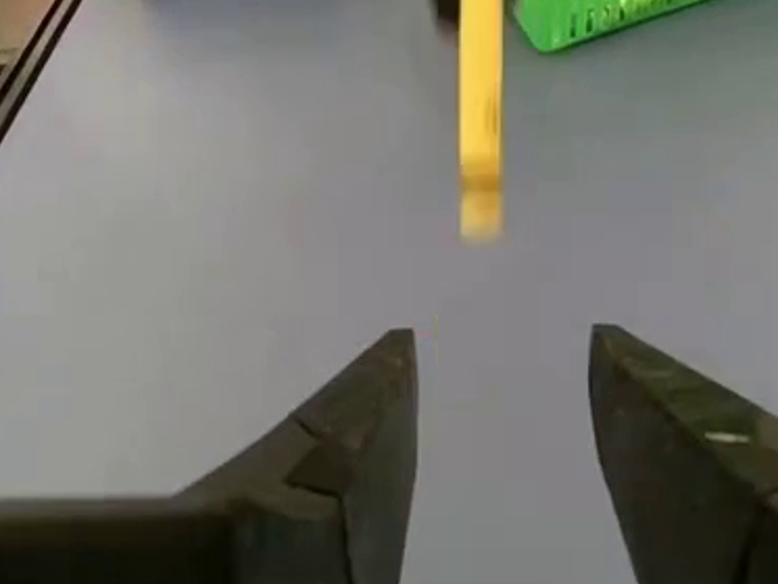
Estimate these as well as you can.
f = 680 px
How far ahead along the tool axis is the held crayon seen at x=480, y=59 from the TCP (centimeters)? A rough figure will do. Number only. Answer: 4
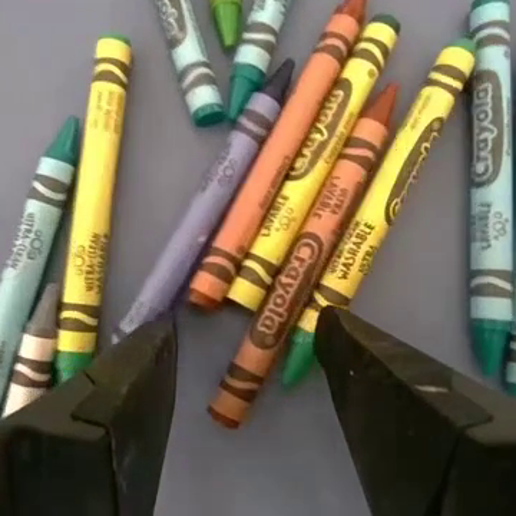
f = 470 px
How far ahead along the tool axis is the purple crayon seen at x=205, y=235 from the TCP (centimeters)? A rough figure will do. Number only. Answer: 1
